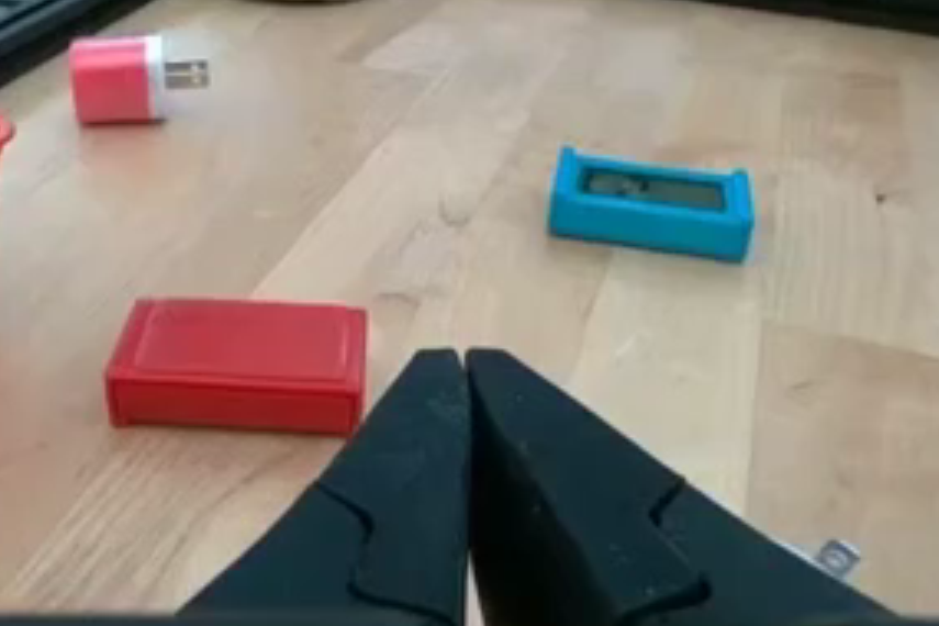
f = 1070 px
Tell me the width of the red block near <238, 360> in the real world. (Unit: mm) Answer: Maybe 33 mm.
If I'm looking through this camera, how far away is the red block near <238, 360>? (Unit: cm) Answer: Approximately 25.5 cm.
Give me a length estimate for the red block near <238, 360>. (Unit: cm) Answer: I'd put the red block near <238, 360> at 6.0 cm.
